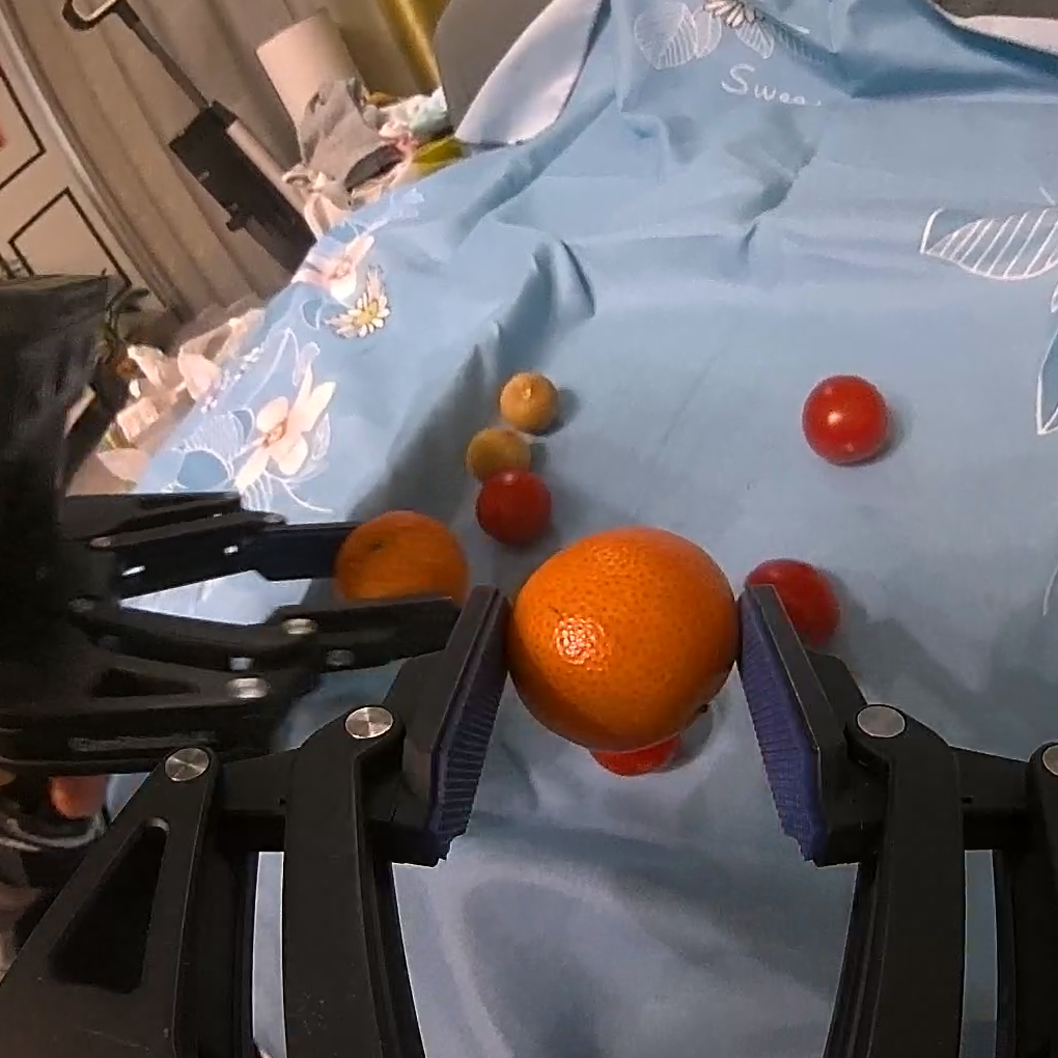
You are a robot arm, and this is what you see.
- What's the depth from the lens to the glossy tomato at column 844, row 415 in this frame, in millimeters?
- Close to 207 millimeters.
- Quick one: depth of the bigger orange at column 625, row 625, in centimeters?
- 10.2 centimeters, roughly.
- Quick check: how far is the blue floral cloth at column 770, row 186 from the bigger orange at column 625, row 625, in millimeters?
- They're about 299 millimeters apart.
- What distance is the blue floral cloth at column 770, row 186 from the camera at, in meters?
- The camera is 0.333 meters from the blue floral cloth at column 770, row 186.
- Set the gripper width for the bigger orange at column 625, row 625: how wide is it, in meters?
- It's about 0.042 meters across.
